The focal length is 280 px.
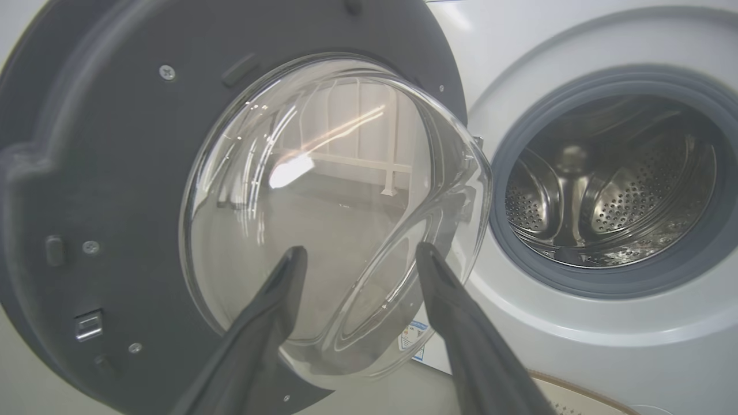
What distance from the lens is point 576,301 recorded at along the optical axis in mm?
443

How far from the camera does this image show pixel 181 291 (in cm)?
17.6

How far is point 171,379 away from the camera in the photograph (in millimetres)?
184

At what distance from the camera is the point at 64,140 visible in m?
0.127

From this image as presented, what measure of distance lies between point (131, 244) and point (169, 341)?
0.070 m

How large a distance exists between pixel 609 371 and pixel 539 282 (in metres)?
0.181

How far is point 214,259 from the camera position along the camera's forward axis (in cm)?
17.4

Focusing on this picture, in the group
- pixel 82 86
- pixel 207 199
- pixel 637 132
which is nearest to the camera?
pixel 82 86

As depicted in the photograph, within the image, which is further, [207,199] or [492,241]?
[492,241]

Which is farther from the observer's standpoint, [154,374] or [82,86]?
[154,374]

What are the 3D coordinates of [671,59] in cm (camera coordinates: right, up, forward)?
(34.4, 16.1, 29.9)

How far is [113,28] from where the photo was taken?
5.14 inches

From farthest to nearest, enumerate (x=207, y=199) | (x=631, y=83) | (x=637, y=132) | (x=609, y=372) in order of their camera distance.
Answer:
(x=637, y=132)
(x=609, y=372)
(x=631, y=83)
(x=207, y=199)

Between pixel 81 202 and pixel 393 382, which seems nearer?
pixel 81 202

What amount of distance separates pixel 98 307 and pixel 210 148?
0.348ft

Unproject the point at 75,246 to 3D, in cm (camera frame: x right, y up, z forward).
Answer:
(-14.9, -2.3, 13.7)

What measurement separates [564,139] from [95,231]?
2.507 ft

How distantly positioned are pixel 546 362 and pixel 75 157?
25.49 inches

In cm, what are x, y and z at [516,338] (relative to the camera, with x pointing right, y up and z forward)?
(25.9, -24.1, 49.0)

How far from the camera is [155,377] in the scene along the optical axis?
0.578ft

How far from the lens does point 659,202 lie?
1.898 ft

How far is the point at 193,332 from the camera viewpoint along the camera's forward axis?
0.183 m

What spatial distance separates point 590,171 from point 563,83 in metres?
0.377
